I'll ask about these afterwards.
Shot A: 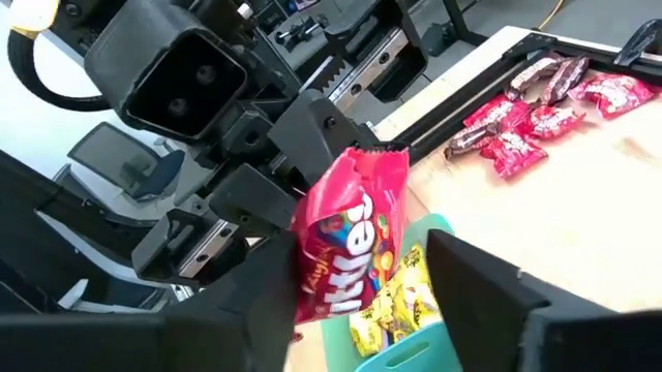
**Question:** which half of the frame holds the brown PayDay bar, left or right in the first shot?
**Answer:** right

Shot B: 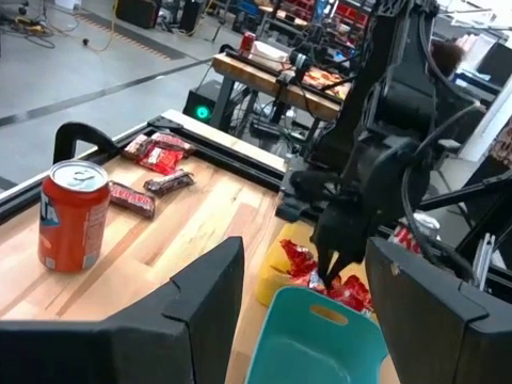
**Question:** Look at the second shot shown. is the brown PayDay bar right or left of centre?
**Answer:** left

